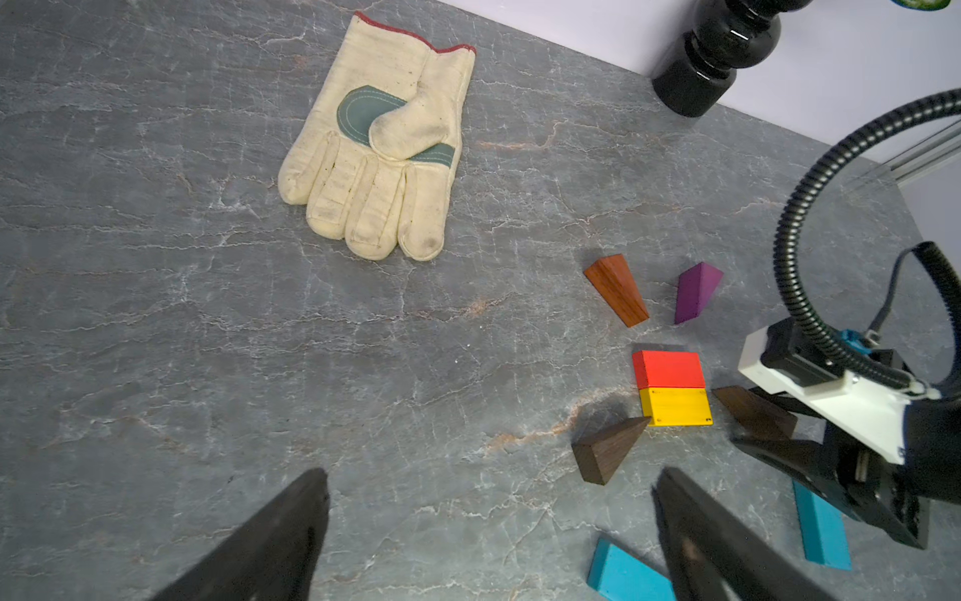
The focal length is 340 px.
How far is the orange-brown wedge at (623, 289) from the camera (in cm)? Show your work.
Real span: about 6.4 cm
Edge pixels: (598, 259), (647, 319)
Span in the image = sqrt((647 - 598)^2 + (319 - 259)^2) = 77 px
Depth = focal length * real span / span in the image = 340 * 6.4 / 77 = 28.3 cm
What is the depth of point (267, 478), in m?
0.210
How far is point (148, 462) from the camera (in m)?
0.199
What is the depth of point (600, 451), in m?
0.240
